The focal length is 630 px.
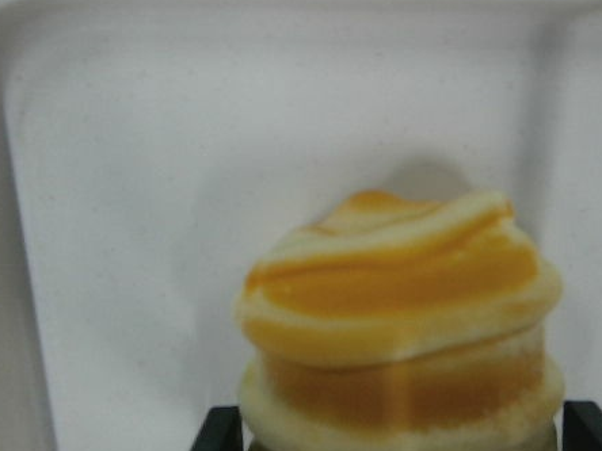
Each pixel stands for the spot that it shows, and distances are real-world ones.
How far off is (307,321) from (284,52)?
5.7cm

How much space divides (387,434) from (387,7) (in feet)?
0.270

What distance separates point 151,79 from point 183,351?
0.221ft

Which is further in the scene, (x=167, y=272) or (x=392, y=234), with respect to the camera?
(x=167, y=272)

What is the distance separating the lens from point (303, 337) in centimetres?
11.2

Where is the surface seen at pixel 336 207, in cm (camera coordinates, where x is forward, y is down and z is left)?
(14.2, -0.4, -0.8)

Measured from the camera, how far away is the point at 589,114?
129 millimetres

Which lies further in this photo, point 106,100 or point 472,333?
point 106,100

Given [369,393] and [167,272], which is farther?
[167,272]

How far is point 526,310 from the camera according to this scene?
11.2cm

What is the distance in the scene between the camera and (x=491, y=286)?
0.112m

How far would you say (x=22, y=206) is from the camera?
0.153 m

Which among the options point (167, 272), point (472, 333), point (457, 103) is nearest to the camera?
point (472, 333)

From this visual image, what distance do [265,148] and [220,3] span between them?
0.032 meters

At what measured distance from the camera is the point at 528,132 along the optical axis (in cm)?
13.2

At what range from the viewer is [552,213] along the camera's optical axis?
5.41 inches

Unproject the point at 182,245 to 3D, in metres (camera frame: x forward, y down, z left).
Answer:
(0.151, 0.005, 0.028)

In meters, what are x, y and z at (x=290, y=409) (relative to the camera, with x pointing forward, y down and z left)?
(0.118, 0.034, 0.002)

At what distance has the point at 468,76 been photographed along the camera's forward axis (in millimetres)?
129

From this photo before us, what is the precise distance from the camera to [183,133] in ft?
0.464

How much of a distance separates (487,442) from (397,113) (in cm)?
6.8

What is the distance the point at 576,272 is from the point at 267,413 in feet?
0.251

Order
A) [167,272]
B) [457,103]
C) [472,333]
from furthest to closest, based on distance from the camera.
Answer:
[167,272], [457,103], [472,333]
